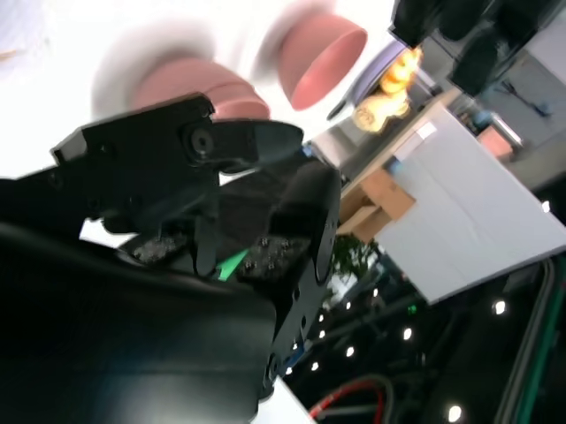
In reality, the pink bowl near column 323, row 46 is 10cm wide.
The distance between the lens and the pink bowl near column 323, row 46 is 36cm.
